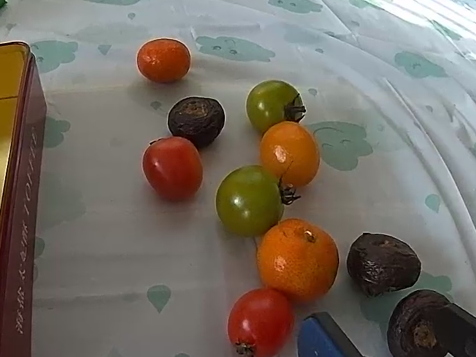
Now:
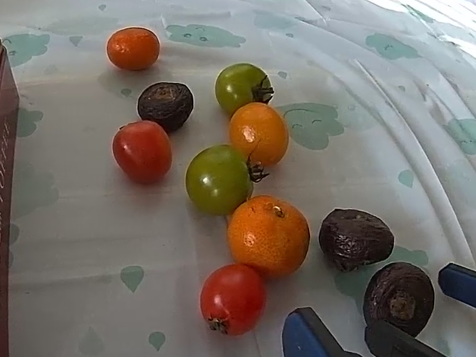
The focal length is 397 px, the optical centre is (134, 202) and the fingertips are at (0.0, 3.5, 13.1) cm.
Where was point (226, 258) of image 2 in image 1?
[255, 281]
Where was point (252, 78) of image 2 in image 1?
[284, 95]
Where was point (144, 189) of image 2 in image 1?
[173, 206]
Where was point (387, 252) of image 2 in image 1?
[413, 279]
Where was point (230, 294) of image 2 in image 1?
[258, 318]
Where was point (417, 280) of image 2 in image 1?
[442, 308]
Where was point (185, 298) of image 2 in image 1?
[212, 320]
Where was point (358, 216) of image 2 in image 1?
[386, 241]
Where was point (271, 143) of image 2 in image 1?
[302, 164]
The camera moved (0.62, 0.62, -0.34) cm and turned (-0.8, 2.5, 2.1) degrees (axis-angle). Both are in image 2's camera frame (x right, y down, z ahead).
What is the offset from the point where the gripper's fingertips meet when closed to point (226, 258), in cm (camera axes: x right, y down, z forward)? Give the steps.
Same point in image 1: (255, 281)
Lens distortion: too large to triangulate
Estimated depth ~ 19.6 cm
Right of the camera ~ 4.7 cm
Down from the camera ~ 2.8 cm
From the fingertips = (right, down, depth) - fingertips = (4.7, 2.8, 19.6) - (0.0, 3.5, 13.1) = (4.7, -0.7, 6.5) cm
Would the fingertips close on that exact spot? no
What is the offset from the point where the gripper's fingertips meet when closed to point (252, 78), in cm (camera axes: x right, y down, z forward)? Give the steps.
Same point in image 1: (284, 95)
Lens distortion: too large to triangulate
Estimated depth ~ 23.3 cm
Right of the camera ~ 7.5 cm
Down from the camera ~ -7.8 cm
From the fingertips = (right, down, depth) - fingertips = (7.5, -7.8, 23.3) - (0.0, 3.5, 13.1) = (7.5, -11.3, 10.2) cm
Would the fingertips close on that exact spot? no
